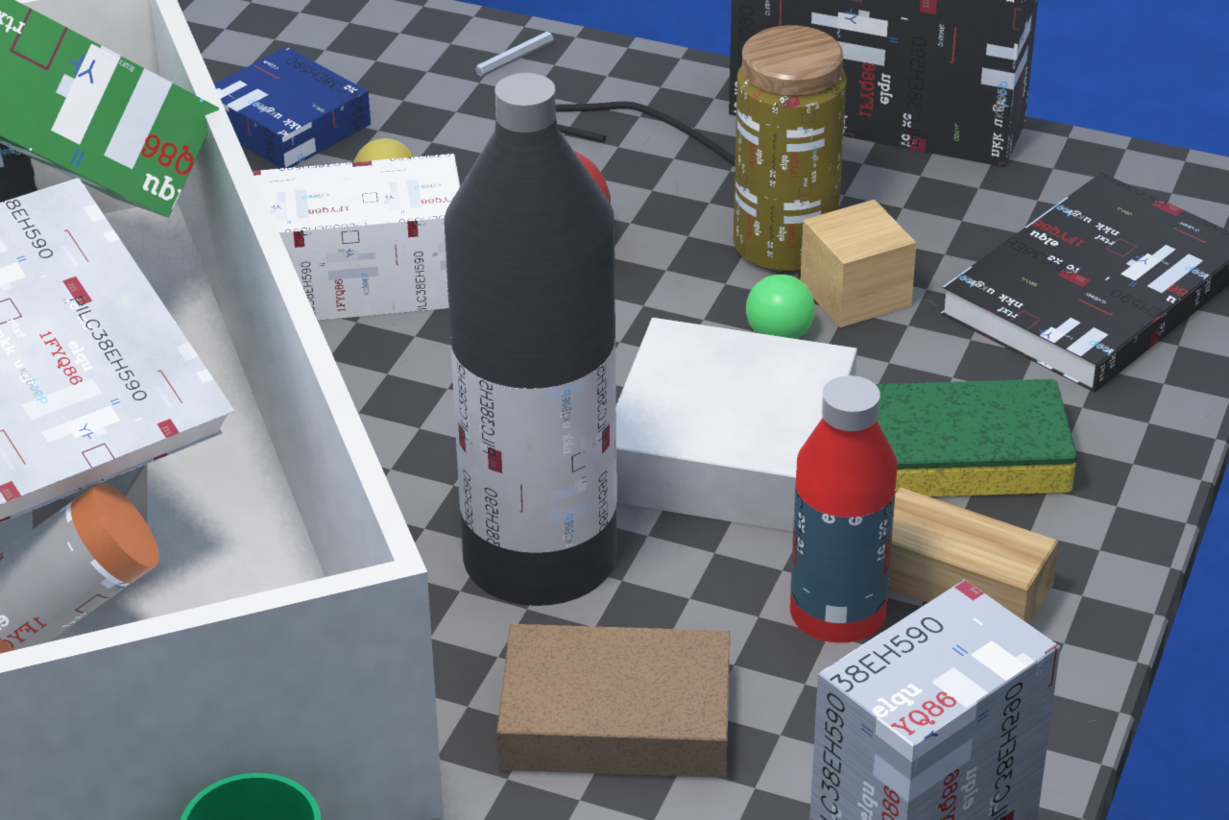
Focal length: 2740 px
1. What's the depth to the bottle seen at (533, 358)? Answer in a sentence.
The camera is 142 cm from the bottle seen at (533, 358).
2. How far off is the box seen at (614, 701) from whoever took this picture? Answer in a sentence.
It's about 143 cm away.
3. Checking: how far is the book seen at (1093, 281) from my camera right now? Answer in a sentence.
The book seen at (1093, 281) sits about 172 cm away.
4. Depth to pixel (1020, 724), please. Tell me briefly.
About 128 cm.
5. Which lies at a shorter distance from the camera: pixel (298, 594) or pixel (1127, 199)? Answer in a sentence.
That would be pixel (298, 594).
